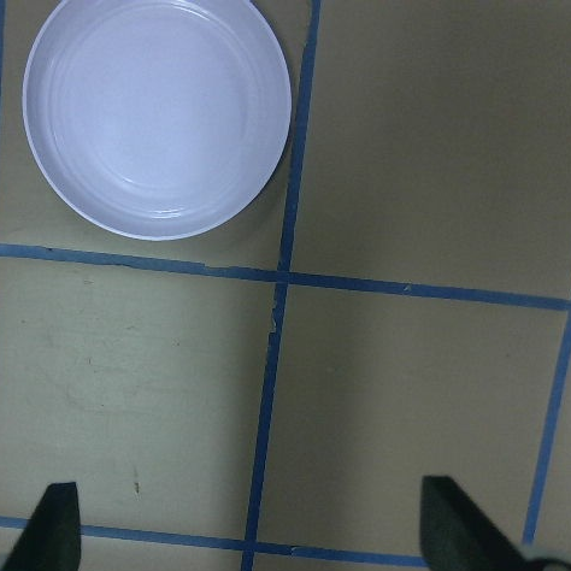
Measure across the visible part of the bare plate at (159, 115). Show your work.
Real span: about 20.4 cm
Edge pixels: (24, 120), (290, 120)
Apparent span = 290 - 24 = 266 px
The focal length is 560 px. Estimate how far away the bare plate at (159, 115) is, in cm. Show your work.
Depth = focal length * real span / apparent span = 560 * 20.4 / 266 = 42.9 cm
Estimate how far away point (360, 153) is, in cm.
44.5
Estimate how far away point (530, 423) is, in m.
0.47
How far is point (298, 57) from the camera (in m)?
0.43
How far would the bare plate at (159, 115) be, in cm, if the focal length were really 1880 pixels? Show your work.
Depth = focal length * real span / apparent span = 1880 * 20.4 / 266 = 144.2 cm
